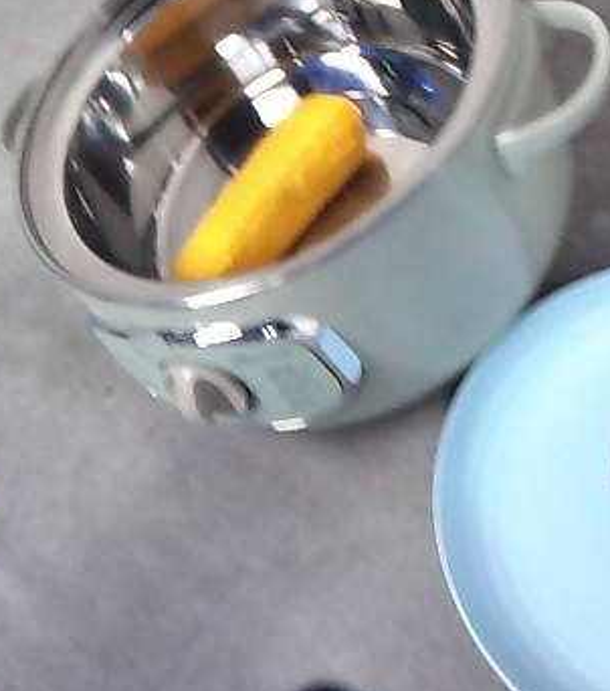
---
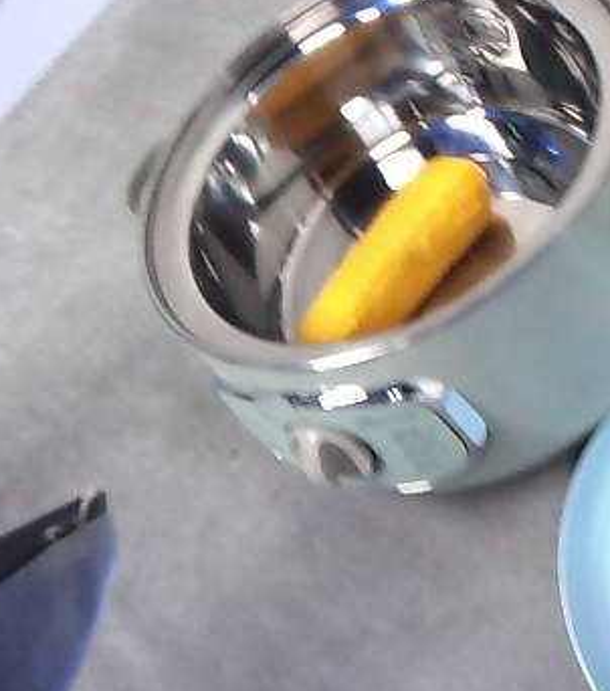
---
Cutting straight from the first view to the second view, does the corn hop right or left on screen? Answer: right
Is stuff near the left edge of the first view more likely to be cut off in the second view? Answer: no
